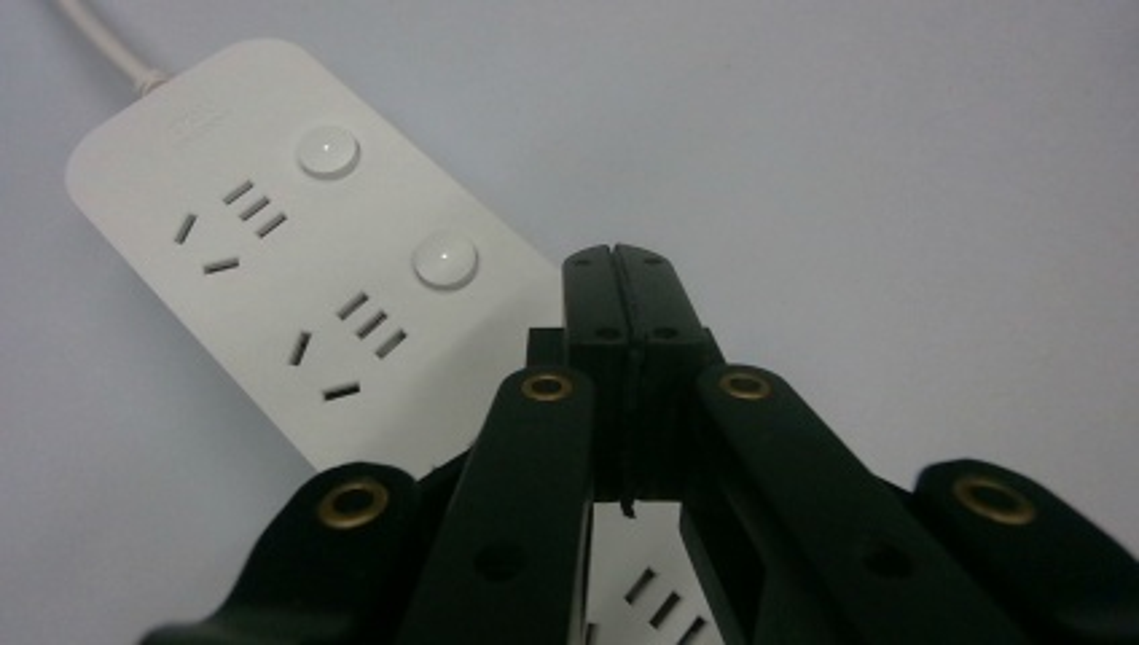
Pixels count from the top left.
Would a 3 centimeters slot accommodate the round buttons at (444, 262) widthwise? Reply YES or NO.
YES
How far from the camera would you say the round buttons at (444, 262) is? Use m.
0.135
